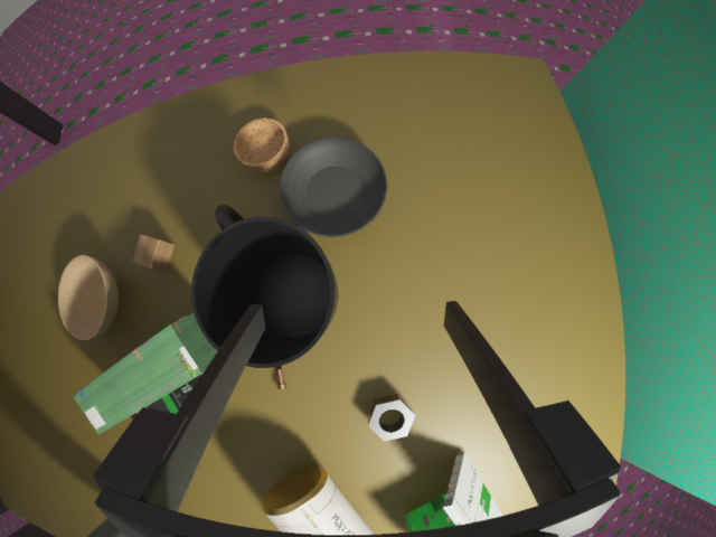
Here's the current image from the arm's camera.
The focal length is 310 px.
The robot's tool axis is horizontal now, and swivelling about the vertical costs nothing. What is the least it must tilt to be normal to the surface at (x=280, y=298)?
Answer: 90 deg
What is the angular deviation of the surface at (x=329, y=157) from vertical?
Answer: 58 deg
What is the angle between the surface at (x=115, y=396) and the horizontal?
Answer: 11 deg
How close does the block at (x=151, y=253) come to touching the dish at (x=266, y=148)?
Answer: 11.3 cm
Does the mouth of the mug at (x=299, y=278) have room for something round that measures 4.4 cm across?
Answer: Yep
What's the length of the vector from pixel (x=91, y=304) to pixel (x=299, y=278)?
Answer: 26.9 cm
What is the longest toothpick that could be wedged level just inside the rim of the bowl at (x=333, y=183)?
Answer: 9.8 cm
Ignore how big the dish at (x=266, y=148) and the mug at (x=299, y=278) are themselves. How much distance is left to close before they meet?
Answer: 6.4 cm
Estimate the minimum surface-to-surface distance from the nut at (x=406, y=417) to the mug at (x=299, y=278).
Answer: 8.4 cm
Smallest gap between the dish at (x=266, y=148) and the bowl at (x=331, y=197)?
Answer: 1.5 cm
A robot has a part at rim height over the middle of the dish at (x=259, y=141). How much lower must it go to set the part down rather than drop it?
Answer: 1.6 cm
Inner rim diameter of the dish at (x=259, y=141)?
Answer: 5.2 cm
